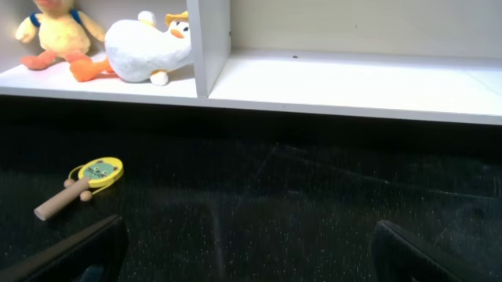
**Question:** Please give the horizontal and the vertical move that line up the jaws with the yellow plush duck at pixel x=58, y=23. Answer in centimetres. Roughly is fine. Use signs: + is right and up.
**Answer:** (-29, 5)

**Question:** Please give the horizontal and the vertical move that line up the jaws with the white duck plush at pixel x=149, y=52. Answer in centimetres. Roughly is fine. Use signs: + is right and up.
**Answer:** (-13, 2)

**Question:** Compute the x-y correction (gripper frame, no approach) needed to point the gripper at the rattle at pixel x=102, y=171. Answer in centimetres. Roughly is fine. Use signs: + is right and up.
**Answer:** (-19, -11)

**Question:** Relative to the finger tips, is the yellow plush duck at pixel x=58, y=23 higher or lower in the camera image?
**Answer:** higher

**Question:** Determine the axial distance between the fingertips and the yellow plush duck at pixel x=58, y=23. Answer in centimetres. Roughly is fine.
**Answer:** 33

